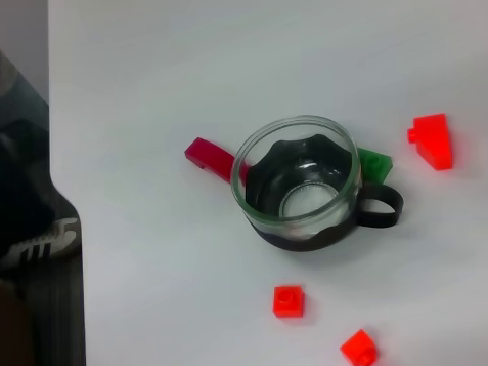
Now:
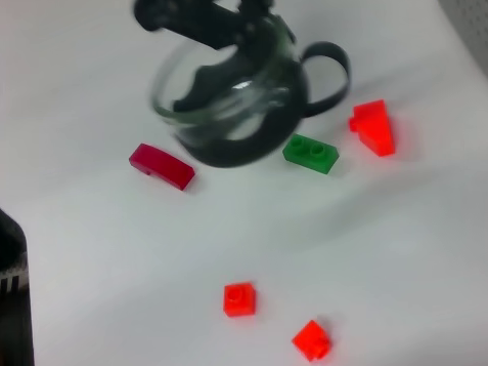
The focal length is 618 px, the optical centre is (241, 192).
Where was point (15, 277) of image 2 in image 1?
[47, 244]
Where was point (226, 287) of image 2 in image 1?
[276, 288]
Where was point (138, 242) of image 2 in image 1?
[190, 235]
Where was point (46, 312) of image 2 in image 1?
[99, 295]
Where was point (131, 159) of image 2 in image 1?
[186, 152]
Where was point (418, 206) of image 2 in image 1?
[473, 224]
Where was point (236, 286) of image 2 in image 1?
[287, 288]
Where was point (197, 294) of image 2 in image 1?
[247, 292]
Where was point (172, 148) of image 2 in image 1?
[226, 143]
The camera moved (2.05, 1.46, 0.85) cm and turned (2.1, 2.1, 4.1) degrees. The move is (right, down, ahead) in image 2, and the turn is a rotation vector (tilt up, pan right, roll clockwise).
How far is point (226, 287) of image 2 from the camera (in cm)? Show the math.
Same point in image 1: (276, 288)
Lens distortion: small
With the camera's turn undone = (276, 288) rotated by (-2.1, -2.1, -4.1) degrees = (261, 309)
Parallax in x = 261 − 226 = 35 px
Pixels from centre = 261 − 241 = 20 px
Depth = (focal length × move right − pixels from centre × move ahead) ÷ parallax = (618 × 2.05 − 20 × 0.85) ÷ 35 = (1266.9 − 17) ÷ 35 = 1249.9 ÷ 35 = 35.7 cm
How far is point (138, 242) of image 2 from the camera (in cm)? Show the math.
Same point in image 1: (190, 235)
Lens distortion: small
With the camera's turn undone = (190, 235) rotated by (-2.1, -2.1, -4.1) degrees = (171, 262)
Parallax in x = 171 − 138 = 33 px
Pixels from centre = 171 − 241 = -70 px
Depth = (focal length × move right − pixels from centre × move ahead) ÷ parallax = (618 × 2.05 − (-70) × 0.85) ÷ 33 = (1266.9 − (-59.5)) ÷ 33 = 1326.4 ÷ 33 = 40.2 cm
